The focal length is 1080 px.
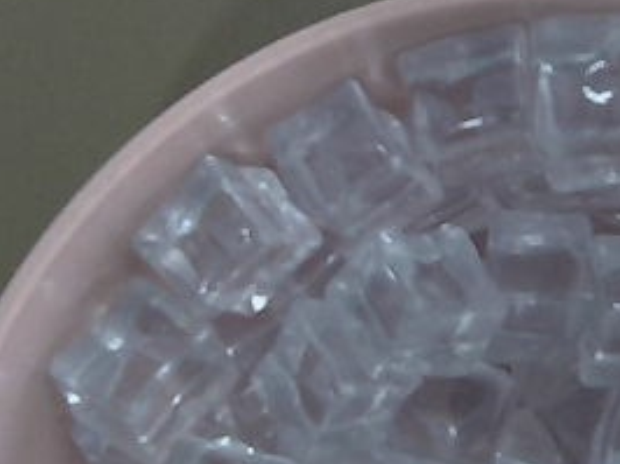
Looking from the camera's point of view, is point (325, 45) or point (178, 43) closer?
point (325, 45)

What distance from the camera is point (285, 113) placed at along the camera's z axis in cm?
19.5

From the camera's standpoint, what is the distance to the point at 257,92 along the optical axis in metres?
0.18

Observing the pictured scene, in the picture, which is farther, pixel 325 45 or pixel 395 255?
pixel 395 255

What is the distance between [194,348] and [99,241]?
1.25 inches

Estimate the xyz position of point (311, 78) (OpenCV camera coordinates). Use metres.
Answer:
(0.000, -0.027, 0.188)

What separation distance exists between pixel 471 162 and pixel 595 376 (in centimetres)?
5.1

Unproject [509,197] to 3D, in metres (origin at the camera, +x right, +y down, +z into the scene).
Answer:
(0.039, -0.007, 0.208)

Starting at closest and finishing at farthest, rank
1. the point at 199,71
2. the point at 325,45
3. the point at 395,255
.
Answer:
the point at 325,45 < the point at 395,255 < the point at 199,71

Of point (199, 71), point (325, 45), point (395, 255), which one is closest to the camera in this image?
point (325, 45)

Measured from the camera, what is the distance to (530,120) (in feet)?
0.65

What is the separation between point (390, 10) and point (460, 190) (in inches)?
1.64

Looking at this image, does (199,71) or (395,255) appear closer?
(395,255)

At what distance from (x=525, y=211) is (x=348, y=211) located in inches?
1.41

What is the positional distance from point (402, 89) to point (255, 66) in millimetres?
30

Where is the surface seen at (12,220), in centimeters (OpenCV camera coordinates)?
(-7.5, -0.3, 27.7)

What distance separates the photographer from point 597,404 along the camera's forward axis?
0.705ft

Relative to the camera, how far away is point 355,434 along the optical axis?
8.35 inches

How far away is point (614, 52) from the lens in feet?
0.60

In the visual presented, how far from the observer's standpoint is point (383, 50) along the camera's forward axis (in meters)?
0.19

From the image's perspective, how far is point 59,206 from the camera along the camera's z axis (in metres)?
0.28

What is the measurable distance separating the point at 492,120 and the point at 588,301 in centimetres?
4.4

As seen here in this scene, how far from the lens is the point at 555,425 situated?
0.22 meters
